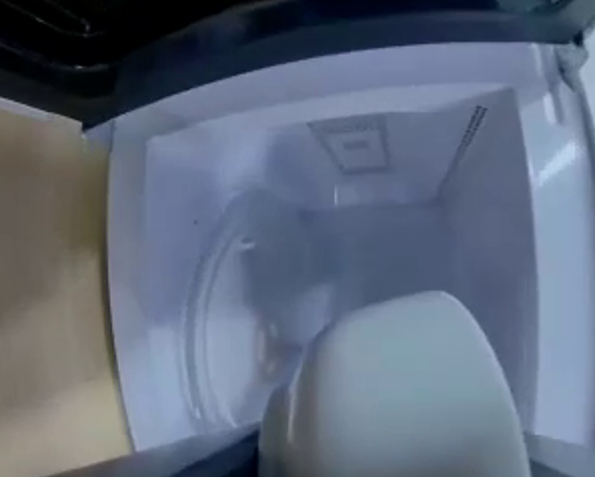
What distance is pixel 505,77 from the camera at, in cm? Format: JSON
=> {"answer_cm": 8.8}
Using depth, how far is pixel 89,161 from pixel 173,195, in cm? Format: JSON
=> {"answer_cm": 4.9}
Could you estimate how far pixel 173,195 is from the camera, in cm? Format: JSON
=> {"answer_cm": 15.8}
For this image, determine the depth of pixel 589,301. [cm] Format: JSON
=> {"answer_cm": 7.5}
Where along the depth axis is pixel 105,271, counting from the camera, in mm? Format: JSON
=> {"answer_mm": 154}
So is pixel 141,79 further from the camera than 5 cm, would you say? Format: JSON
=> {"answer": true}
